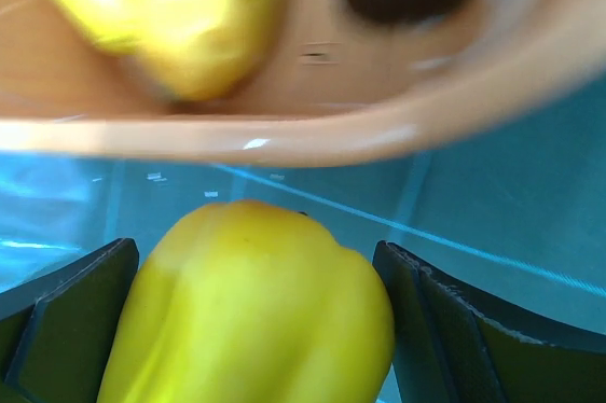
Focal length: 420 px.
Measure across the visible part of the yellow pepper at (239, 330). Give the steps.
Physical span ≈ 7.5 cm
Opposite edges: (118, 330), (393, 330)
Span in pixels = 393 − 118 = 275 px
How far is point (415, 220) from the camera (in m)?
0.231
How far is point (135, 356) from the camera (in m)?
0.105
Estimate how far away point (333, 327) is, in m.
0.103
